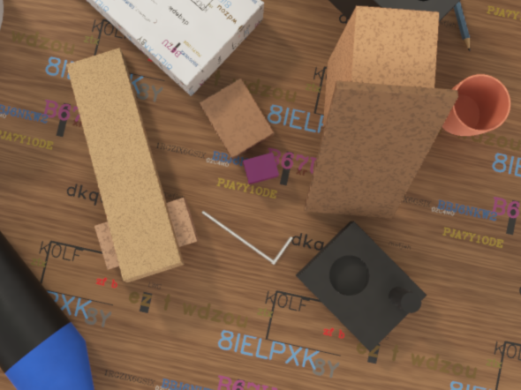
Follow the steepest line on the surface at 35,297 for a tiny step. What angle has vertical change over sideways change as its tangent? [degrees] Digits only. 61
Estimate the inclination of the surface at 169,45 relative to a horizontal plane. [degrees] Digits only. 0
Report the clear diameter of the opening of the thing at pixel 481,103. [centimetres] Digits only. 5
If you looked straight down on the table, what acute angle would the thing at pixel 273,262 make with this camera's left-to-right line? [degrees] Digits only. 35
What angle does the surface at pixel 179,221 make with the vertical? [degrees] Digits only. 90
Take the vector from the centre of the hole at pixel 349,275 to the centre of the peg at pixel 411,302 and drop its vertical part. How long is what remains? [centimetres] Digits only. 5
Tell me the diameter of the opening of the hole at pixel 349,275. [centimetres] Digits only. 3
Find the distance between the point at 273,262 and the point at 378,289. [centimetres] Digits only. 10
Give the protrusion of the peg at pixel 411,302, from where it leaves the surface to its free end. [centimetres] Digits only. 5
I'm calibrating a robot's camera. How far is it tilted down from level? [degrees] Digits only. 87
